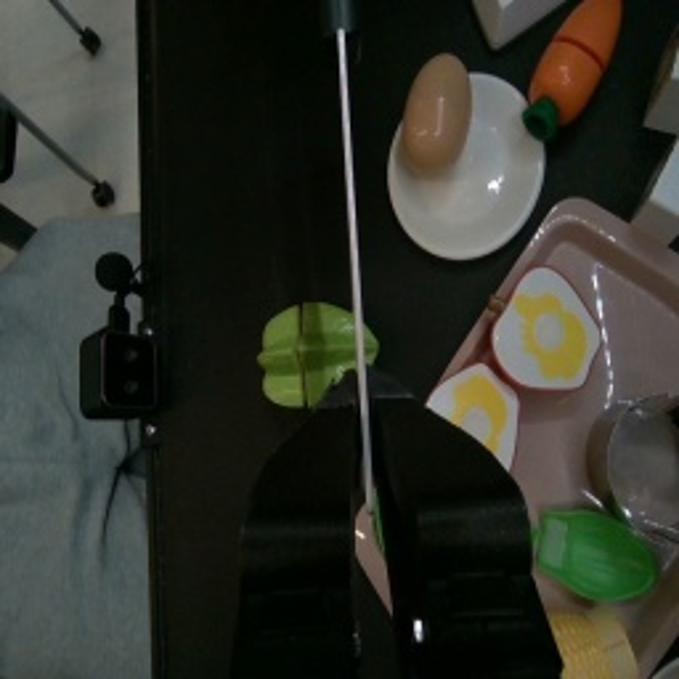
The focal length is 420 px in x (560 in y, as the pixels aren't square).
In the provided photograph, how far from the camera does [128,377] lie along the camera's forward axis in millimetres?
312

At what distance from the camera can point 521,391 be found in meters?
0.24

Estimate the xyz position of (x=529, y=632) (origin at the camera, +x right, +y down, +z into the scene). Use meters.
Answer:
(0.030, 0.035, 0.066)

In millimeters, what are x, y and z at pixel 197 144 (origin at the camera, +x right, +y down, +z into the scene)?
(-124, -129, 363)

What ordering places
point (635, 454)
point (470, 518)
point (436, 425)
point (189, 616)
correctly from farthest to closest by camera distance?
point (189, 616) → point (635, 454) → point (436, 425) → point (470, 518)

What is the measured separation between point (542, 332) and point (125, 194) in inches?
65.60

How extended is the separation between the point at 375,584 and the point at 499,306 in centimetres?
14.7

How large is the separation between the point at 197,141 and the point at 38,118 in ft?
6.49

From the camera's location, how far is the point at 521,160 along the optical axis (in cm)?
26.8

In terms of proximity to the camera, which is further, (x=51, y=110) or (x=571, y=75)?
(x=51, y=110)

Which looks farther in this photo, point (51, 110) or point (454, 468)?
point (51, 110)

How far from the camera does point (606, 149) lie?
0.26 meters

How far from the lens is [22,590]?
0.53 metres

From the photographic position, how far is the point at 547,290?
233 mm

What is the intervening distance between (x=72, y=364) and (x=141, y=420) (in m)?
0.30

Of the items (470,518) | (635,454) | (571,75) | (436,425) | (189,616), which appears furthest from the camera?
(189,616)

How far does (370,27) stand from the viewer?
325 mm

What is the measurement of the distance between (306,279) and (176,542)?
177 mm

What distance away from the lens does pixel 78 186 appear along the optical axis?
1.65 meters

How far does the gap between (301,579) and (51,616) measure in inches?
24.39

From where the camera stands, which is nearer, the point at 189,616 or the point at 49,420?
the point at 189,616

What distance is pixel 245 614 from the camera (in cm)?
7.0

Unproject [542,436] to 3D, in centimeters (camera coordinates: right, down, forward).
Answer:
(12.0, 4.2, 24.4)
